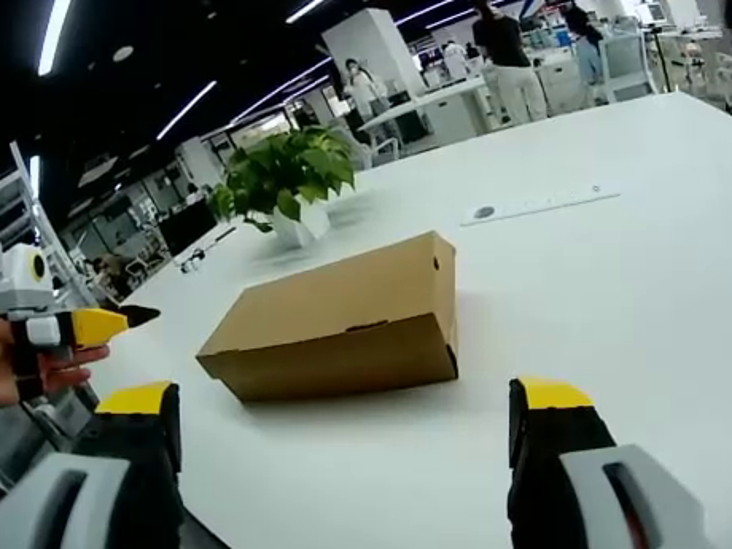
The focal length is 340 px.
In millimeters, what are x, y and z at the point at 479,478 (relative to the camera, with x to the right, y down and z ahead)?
(89, 159, 214)

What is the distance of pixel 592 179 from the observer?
0.472m

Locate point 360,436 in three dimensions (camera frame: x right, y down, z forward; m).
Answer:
(-0.003, 0.158, 0.298)

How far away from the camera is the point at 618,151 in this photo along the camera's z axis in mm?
496

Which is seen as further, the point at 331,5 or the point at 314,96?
the point at 314,96

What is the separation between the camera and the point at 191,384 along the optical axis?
19.38 inches

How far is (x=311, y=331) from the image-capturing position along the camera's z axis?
0.315 m

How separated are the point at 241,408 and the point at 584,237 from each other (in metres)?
0.504

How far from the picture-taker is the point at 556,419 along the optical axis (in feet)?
0.243

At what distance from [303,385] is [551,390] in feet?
0.990

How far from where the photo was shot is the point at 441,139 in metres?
3.063

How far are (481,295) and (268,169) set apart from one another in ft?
1.674

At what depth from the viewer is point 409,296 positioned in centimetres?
29.5

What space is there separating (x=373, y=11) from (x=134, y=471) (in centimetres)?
600.3

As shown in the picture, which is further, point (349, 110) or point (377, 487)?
point (349, 110)

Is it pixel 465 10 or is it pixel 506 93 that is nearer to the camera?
pixel 506 93

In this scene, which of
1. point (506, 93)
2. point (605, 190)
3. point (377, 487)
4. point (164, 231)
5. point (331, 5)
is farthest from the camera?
point (331, 5)

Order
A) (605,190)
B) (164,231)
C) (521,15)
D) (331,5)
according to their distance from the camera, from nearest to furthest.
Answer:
(605,190), (164,231), (331,5), (521,15)

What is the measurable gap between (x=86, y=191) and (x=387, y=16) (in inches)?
244.82

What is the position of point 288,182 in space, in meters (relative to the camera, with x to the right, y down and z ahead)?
(-0.172, -0.206, 0.715)

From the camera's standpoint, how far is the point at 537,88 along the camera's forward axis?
2.052 meters

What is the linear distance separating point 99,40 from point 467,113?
11.983 feet

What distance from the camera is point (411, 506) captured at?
0.216 m
